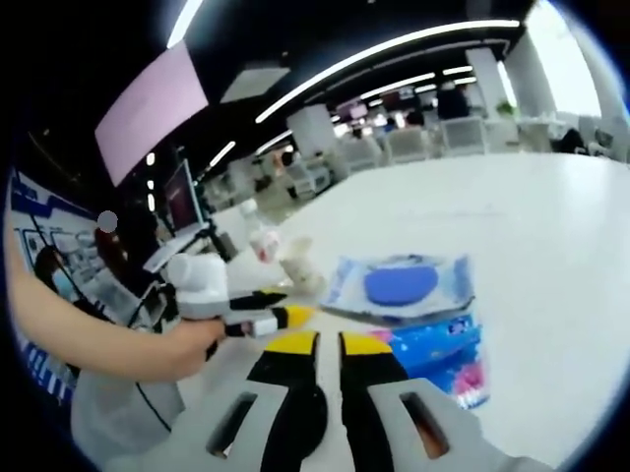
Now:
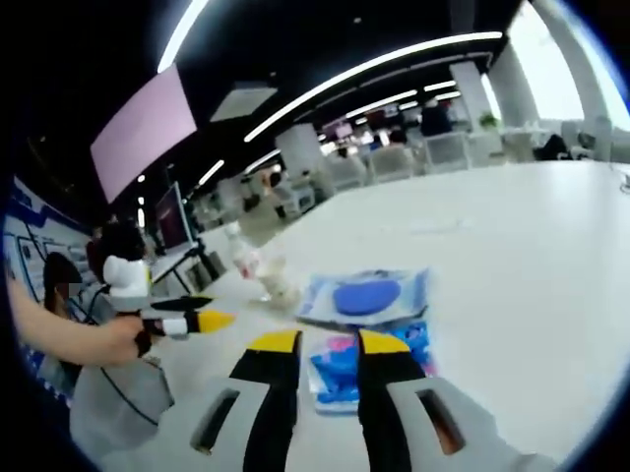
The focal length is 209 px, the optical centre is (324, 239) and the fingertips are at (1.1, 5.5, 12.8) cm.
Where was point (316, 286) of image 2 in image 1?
[344, 271]
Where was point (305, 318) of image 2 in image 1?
[332, 307]
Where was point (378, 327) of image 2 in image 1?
[417, 321]
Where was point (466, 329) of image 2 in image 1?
[511, 324]
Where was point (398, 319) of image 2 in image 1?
[440, 311]
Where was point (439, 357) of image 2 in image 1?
[490, 355]
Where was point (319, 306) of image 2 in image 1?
[348, 294]
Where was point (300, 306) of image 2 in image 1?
[326, 293]
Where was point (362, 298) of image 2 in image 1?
[397, 286]
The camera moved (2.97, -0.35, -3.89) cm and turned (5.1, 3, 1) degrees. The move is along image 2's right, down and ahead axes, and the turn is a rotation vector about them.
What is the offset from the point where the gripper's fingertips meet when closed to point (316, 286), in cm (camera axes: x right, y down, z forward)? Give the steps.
Match in image 1: (344, 271)
Lens distortion: small
Without the rotation = (344, 271) rotated by (-5.1, -3, -1) degrees = (334, 290)
Parallax in x = 334 - 316 = 18 px
Pixels from centre = 334 - 324 = 10 px
Depth = (focal length * move right - pixels from centre * move ahead) / parallax = (209 * 2.97 - 10 * (-3.89)) / 18 = (620.73 - (-38.9)) / 18 = 659.63 / 18 = 36.6 cm
Right of the camera = (x - centre x) * depth / focal length = (316 - 324) * 36.6 / 209 = -1.4 cm
Down from the camera = (y - centre y) * depth / focal length = (286 - 239) * 36.6 / 209 = 8.2 cm
Offset = (right, down, depth) - fingertips = (-1.4, 8.2, 36.6) - (1.1, 5.5, 12.8) = (-2.5, 2.7, 23.8) cm
Would closing now pinch that exact spot? no
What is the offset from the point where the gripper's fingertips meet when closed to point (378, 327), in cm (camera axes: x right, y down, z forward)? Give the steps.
Match in image 1: (417, 321)
Lens distortion: too large to triangulate
Depth by eye ~ 24.8 cm
Right of the camera ~ 6.9 cm
Down from the camera ~ 11.4 cm
Offset = (right, down, depth) - fingertips = (6.9, 11.4, 24.8) - (1.1, 5.5, 12.8) = (5.8, 5.9, 12.0) cm
Would closing now pinch that exact spot? no
